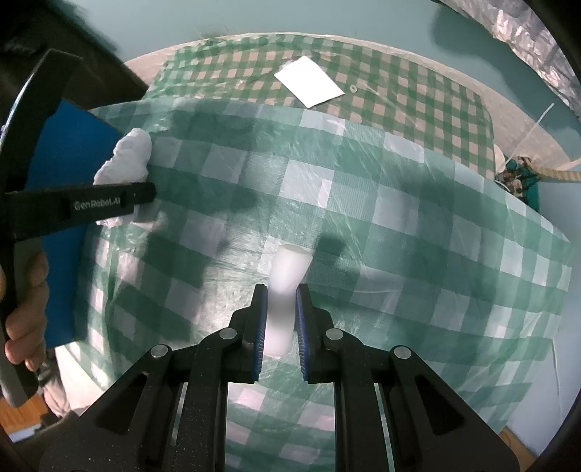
the spot at <393, 276> further than 300 millimeters from cam
A. Yes
B. No
B
At what distance from the camera does the spot at <434, 366> appear?
A. 63 millimeters
B. 127 millimeters
B
Compute the depth of the spot at <106, 281> in camera coordinates.
A. 182 millimeters
B. 91 millimeters
A
What is the direct line distance between the spot at <269, 212> and the spot at <106, 281>?
A. 123 millimeters
B. 192 millimeters
B
Tell which is farther away: the spot at <335, 84> or the spot at <269, 212>.
A. the spot at <335, 84>
B. the spot at <269, 212>
A
What's the z-distance of the spot at <404, 157> from the camera?
A. 93 millimeters
B. 146 millimeters
B
